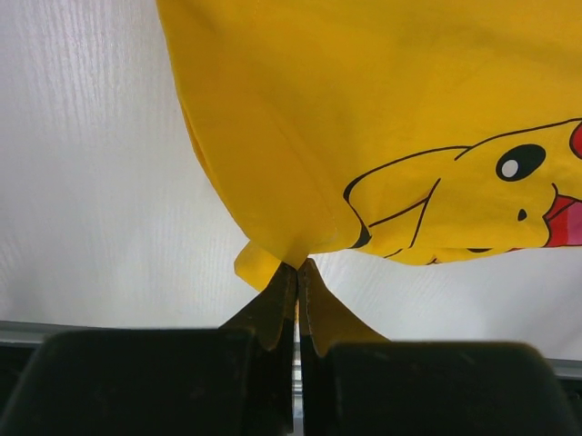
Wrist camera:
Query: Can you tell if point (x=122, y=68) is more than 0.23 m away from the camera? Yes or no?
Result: No
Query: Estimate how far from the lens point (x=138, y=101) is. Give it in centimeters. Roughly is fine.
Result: 18
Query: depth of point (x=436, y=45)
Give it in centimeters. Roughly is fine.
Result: 17
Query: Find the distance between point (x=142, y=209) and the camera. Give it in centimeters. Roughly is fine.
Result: 23
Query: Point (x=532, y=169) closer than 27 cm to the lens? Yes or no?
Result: Yes
